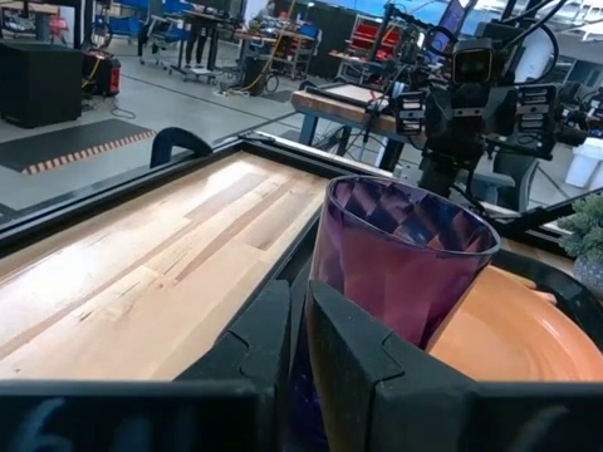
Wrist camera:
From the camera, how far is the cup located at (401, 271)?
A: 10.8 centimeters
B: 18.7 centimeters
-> B
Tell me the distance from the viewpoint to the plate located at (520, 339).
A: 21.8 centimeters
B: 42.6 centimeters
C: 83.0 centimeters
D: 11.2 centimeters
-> B
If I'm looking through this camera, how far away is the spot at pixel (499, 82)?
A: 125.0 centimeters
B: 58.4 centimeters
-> B
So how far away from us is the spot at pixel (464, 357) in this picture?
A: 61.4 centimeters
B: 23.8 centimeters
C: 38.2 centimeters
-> C
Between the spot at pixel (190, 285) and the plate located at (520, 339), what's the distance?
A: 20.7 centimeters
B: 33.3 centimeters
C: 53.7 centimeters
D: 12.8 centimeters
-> B
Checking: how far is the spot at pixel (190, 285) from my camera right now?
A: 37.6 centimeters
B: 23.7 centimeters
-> A
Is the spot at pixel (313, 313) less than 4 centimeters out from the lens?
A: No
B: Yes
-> A
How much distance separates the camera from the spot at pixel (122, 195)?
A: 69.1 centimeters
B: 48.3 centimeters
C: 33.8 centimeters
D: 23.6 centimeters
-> B
